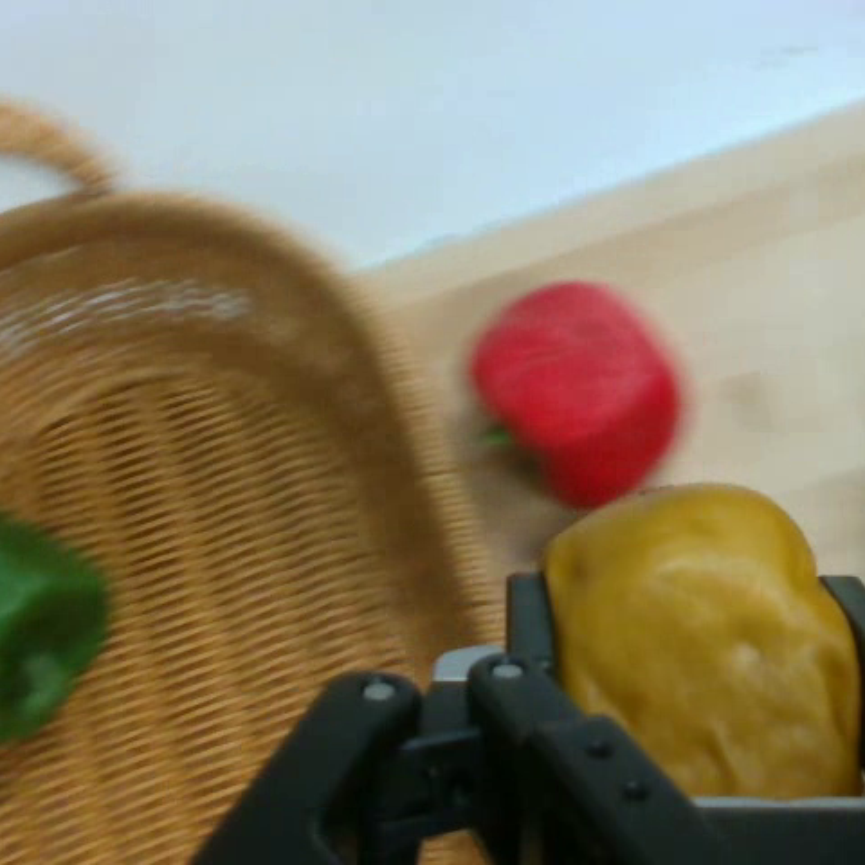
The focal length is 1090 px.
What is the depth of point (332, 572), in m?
0.40
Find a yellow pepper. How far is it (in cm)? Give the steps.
Pixel: (705, 635)
Opposite edges: (562, 673), (850, 627)
Size in the image = √((850 − 562)² + (673 − 627)²) = 292 px
Real size ≈ 4.1 cm
Distance = focal length × real size / size in the image = 1090 × 4.1 / 292 = 15.3 cm
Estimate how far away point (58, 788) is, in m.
0.40
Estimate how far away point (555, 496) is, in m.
0.40
